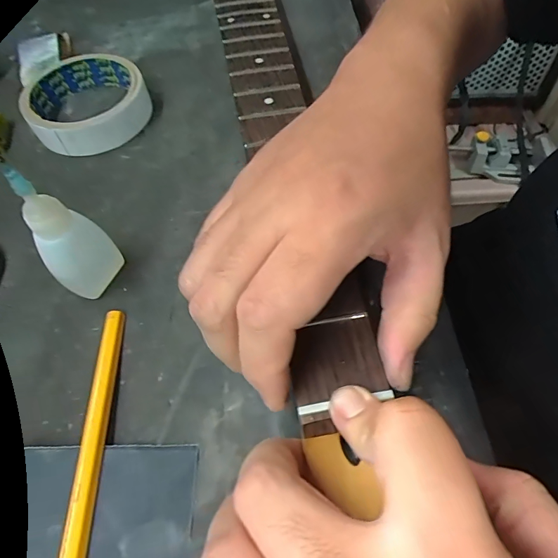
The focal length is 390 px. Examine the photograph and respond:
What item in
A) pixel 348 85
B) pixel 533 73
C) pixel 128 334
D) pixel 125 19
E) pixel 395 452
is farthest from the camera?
pixel 533 73

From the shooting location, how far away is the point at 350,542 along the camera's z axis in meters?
0.109

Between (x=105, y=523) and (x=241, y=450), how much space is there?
62 millimetres

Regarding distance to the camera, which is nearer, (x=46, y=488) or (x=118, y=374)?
(x=46, y=488)

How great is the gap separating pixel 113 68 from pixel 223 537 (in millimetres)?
337

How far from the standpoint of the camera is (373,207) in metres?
0.144

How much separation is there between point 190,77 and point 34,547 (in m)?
0.321

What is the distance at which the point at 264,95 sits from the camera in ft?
0.880

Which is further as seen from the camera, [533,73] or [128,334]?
[533,73]

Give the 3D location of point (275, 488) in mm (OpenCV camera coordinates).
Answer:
(-1, 63, 118)

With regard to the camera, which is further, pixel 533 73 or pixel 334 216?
pixel 533 73

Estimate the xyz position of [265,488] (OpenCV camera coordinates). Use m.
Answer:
(-0.004, 0.063, 0.118)

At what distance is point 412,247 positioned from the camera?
0.549ft

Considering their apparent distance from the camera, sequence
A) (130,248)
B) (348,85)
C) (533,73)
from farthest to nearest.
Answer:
(533,73) → (130,248) → (348,85)

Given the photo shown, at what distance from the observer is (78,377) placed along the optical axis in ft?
0.667

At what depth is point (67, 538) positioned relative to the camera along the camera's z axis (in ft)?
0.510

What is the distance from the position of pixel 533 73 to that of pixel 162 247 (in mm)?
860

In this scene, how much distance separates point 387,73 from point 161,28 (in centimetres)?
28.8

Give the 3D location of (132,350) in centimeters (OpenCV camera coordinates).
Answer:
(-7.8, 3.8, 20.8)

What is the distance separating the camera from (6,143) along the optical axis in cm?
29.7

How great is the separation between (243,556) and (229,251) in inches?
3.81

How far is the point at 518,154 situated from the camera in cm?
75.7

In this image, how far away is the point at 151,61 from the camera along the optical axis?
0.339 m
